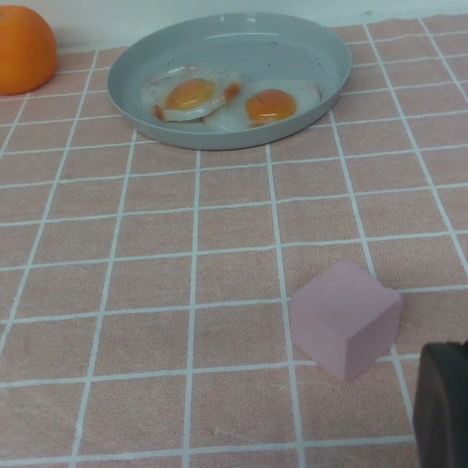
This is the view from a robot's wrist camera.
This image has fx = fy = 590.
in camera coordinates (x right, y down, z forward), what is the position of the egg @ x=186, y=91? use centimetres. [-3.0, -11.6, 44.8]
